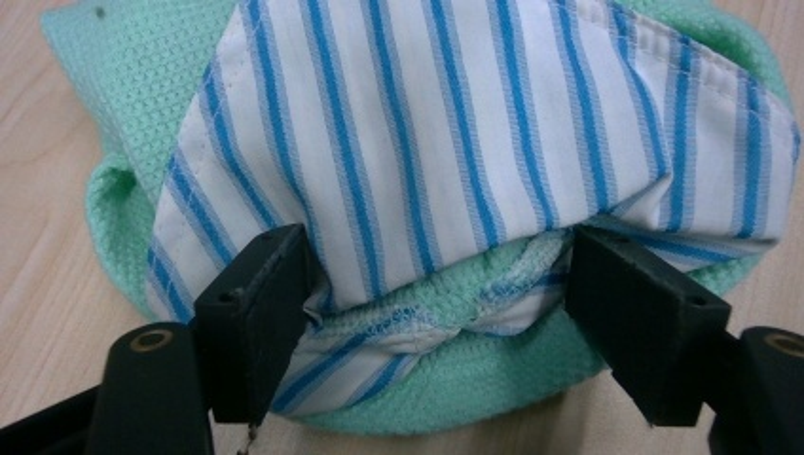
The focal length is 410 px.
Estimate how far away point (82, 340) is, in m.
0.108
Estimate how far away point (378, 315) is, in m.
0.092
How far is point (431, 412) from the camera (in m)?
0.096
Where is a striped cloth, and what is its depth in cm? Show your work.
Pixel: (438, 127)
Endpoints: (158, 207), (785, 207)
Size in pixels = 785 - 158 = 627 px
Real size ≈ 12.6 cm
Distance = focal length × real size / size in pixels = 410 × 12.6 / 627 = 8.2 cm
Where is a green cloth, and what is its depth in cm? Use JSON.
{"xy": [131, 46], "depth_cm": 9.6}
